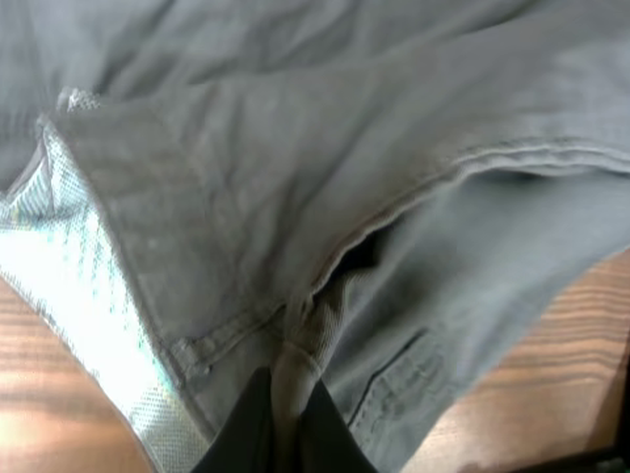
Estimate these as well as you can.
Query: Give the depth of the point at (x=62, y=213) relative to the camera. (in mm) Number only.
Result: 189
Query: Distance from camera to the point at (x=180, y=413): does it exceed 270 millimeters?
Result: No.
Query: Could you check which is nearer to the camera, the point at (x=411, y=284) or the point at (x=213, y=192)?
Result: point at (x=213, y=192)
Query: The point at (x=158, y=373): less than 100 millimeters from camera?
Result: No.
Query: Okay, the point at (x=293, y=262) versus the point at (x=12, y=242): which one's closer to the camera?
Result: point at (x=12, y=242)
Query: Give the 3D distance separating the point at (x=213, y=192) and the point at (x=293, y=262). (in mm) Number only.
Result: 58
